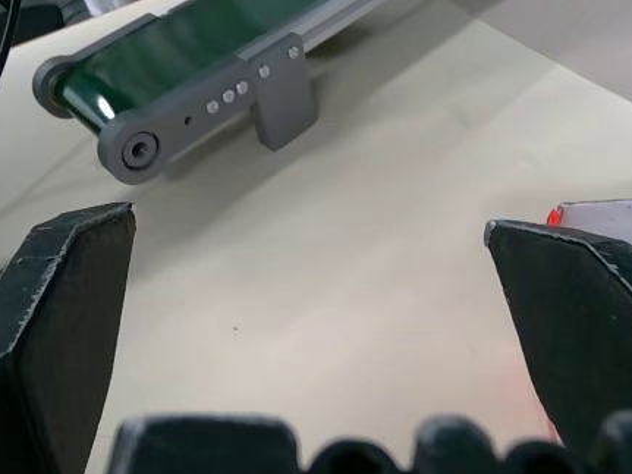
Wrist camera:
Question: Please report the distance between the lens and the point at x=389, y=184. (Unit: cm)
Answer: Approx. 33.0 cm

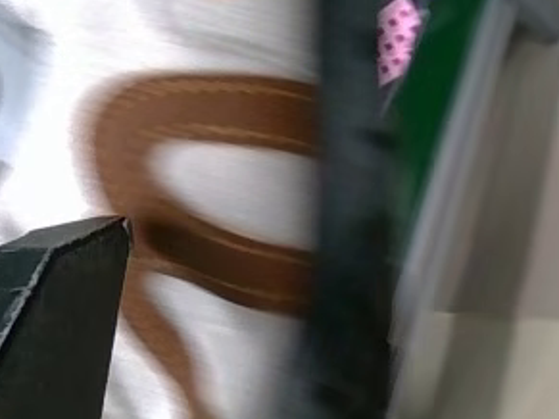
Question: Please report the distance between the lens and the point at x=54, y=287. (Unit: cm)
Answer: Approx. 7.5 cm

